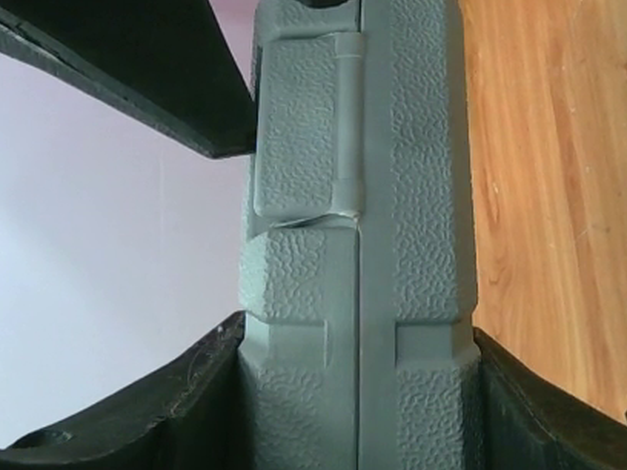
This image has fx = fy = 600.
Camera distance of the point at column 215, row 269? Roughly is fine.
75 centimeters
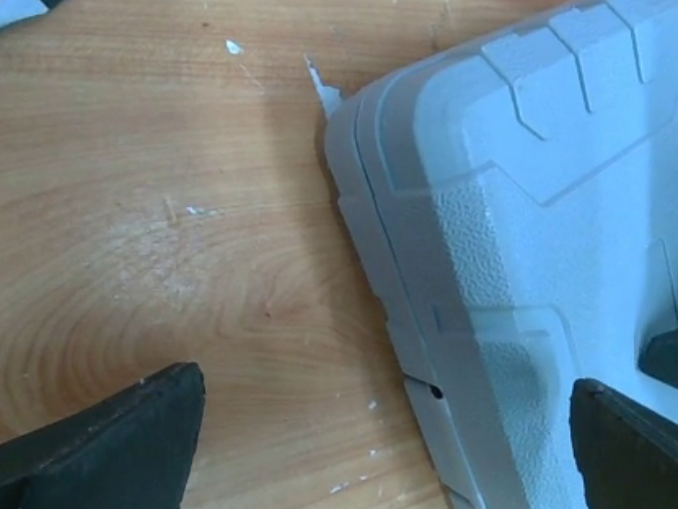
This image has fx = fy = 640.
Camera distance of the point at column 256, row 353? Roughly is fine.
16 centimeters
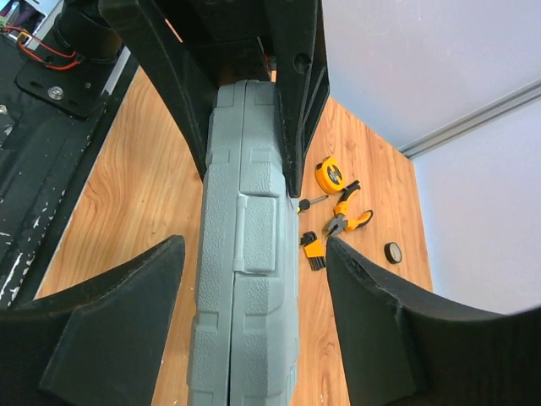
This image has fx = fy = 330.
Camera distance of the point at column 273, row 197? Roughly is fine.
18 centimeters
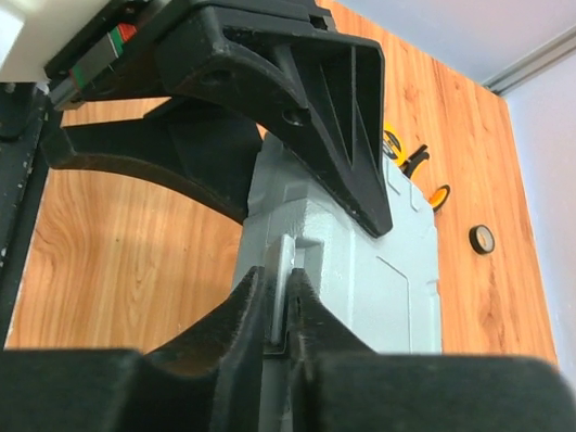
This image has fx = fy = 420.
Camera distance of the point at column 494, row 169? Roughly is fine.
70 centimeters
